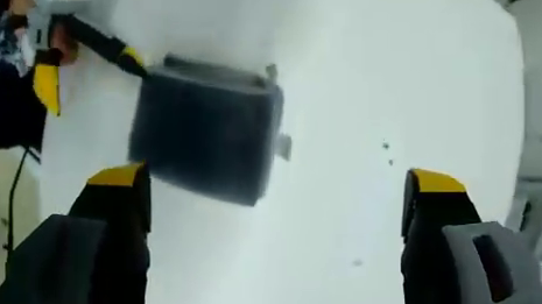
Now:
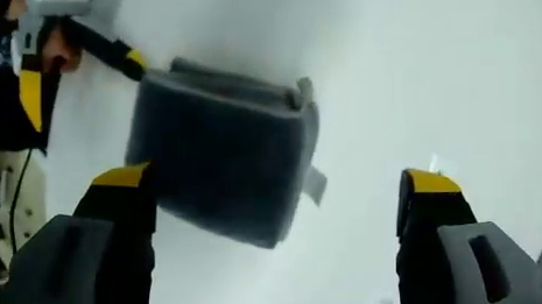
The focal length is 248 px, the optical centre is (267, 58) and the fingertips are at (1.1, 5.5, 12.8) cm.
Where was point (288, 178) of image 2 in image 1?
[261, 143]
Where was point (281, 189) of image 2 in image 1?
[256, 152]
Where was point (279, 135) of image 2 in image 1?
[253, 109]
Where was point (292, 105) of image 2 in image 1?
[262, 85]
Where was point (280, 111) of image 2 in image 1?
[253, 90]
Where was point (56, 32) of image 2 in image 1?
[58, 29]
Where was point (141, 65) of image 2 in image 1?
[136, 60]
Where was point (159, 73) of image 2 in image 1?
[156, 66]
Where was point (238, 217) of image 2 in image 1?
[221, 179]
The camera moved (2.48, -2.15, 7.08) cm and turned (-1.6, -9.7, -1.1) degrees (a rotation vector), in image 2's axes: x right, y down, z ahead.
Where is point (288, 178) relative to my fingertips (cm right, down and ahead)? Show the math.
Match in image 1: (261, 143)
Lens distortion: too large to triangulate
Estimated depth ≈ 20.0 cm
Right of the camera ≈ 1.8 cm
Down from the camera ≈ 10.6 cm
From the fingertips = (right, down, depth) − fingertips = (1.8, 10.6, 20.0) − (1.1, 5.5, 12.8) = (0.7, 5.1, 7.2) cm
Between the fingers? no
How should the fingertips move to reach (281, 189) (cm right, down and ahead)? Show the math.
Match in image 1: (256, 152)
Lens distortion: too large to triangulate
Estimated depth ≈ 19.8 cm
Right of the camera ≈ 1.2 cm
Down from the camera ≈ 11.6 cm
From the fingertips = (right, down, depth) − fingertips = (1.2, 11.6, 19.8) − (1.1, 5.5, 12.8) = (0.1, 6.1, 7.0) cm
Between the fingers? no
